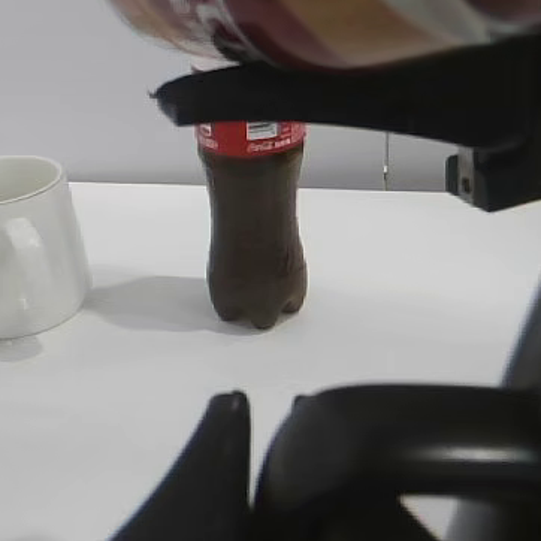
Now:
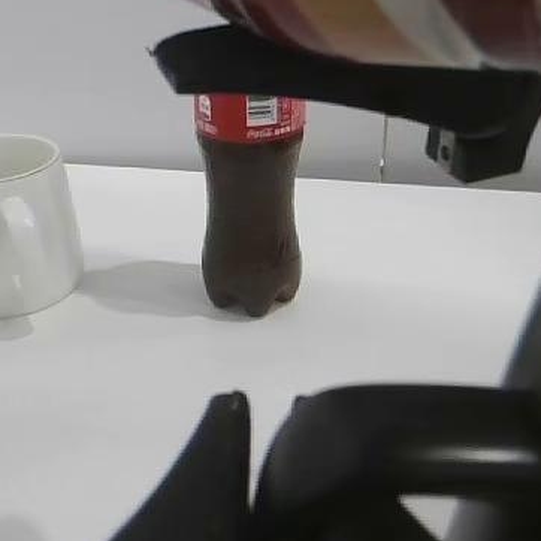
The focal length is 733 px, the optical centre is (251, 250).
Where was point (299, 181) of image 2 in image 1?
[302, 192]
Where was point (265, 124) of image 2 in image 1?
[265, 137]
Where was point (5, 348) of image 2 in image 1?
[14, 369]
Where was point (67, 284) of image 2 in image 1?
[75, 302]
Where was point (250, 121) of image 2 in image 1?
[250, 135]
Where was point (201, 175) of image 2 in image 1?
[203, 189]
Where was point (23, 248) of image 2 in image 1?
[29, 268]
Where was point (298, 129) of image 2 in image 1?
[298, 140]
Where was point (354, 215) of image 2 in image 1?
[358, 225]
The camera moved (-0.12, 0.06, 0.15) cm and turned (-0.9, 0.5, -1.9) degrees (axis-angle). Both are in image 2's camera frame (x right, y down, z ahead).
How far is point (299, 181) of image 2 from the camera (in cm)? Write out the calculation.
In image 1: (302, 192)
Lens distortion: small
Without the rotation = (302, 192) rotated by (0.9, -0.5, 1.9) degrees = (298, 182)
Shift in x = 298 - 299 = -1 px, too small to triangulate
Estimated depth: about 62.4 cm
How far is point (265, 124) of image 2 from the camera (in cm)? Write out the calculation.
In image 1: (265, 137)
Lens distortion: small
Without the rotation = (265, 137) rotated by (0.9, -0.5, 1.9) degrees = (263, 126)
Shift in x = 263 - 265 = -2 px, too small to triangulate
Estimated depth: about 38.7 cm
